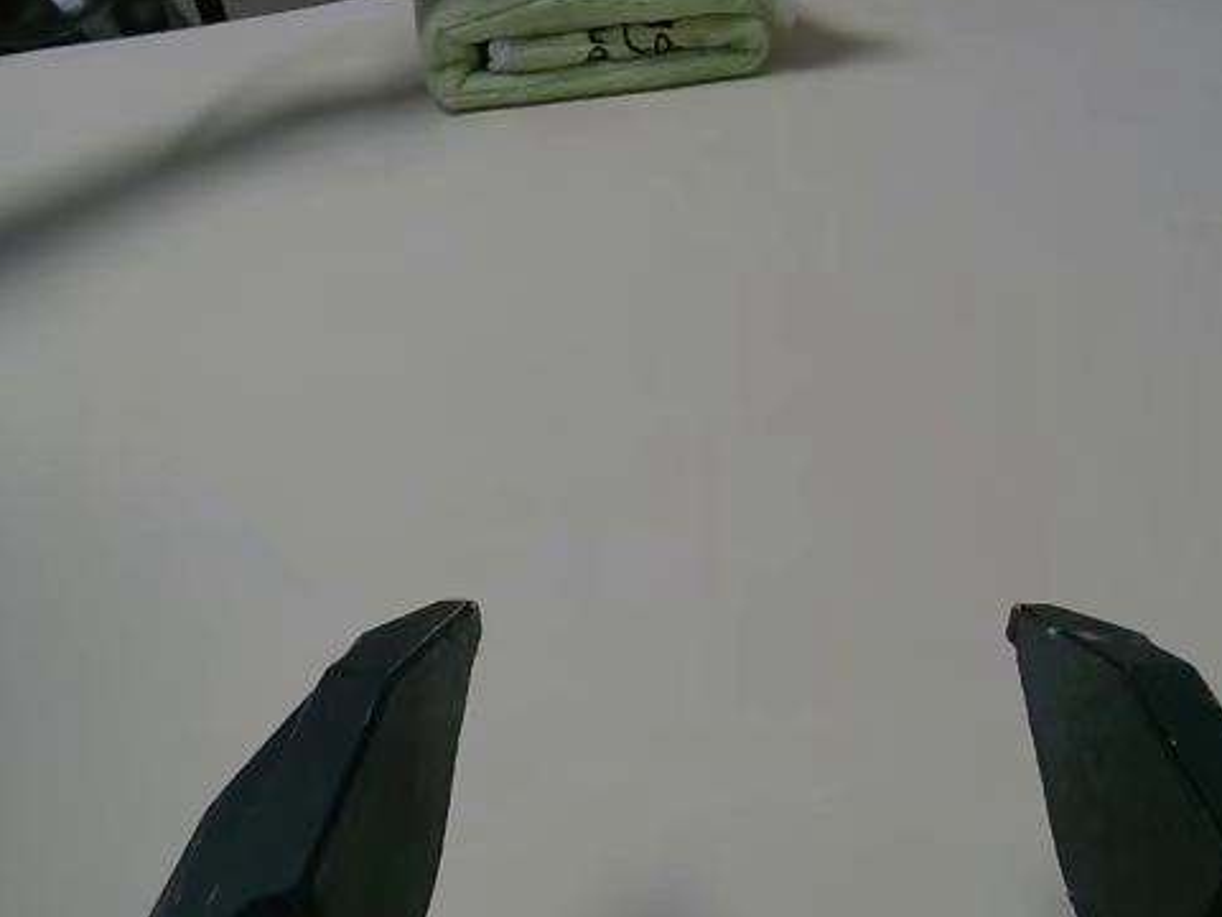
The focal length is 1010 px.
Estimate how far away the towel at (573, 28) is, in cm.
46.5
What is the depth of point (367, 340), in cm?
30.7
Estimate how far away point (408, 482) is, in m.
0.253
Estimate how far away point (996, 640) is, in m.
0.204
